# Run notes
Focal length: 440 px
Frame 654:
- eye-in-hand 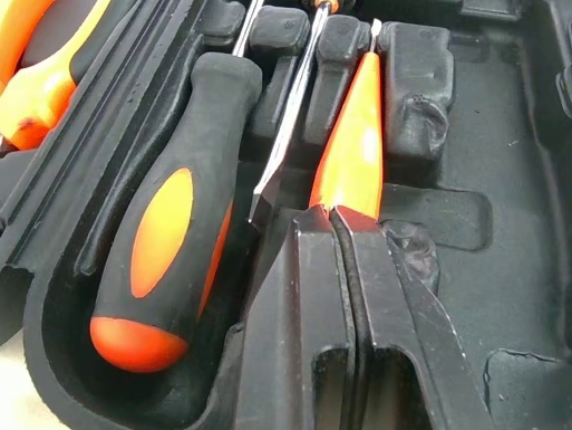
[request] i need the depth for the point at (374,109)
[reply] Approximately 12.4 cm.
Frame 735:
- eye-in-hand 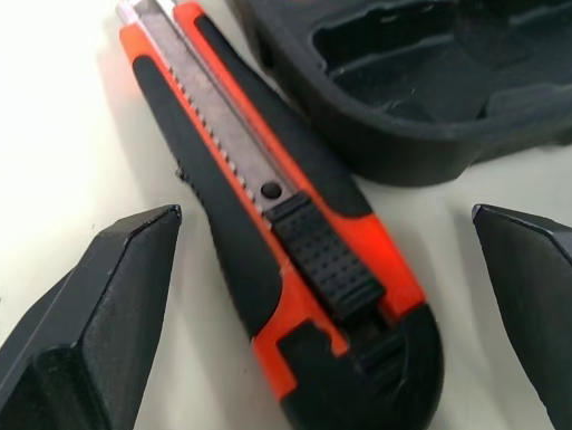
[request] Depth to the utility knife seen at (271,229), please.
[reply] Approximately 9.9 cm.
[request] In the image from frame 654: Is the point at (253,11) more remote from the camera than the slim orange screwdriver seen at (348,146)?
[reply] Yes.
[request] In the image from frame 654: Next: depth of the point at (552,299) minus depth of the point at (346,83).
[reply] Approximately -2.0 cm.
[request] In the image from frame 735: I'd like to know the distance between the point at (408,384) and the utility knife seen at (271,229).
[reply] Approximately 4.2 cm.
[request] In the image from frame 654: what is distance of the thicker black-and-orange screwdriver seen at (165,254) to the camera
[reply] Approximately 9.6 cm.
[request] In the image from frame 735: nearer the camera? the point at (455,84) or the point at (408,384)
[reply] The point at (408,384).
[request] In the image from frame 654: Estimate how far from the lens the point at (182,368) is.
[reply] Approximately 9.9 cm.
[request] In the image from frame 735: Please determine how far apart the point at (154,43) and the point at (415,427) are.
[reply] Approximately 12.1 cm.
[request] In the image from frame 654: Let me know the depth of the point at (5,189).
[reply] Approximately 11.3 cm.
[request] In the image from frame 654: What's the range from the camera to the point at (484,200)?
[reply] Approximately 12.6 cm.
